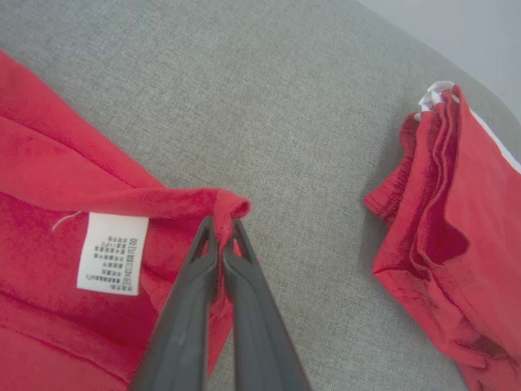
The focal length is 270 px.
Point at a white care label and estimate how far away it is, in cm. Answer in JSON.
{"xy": [115, 237], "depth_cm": 12.9}
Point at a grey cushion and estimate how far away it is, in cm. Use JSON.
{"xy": [253, 94], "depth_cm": 17.4}
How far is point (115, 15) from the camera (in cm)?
16.1
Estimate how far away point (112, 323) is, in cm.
12.5
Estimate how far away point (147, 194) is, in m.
0.127
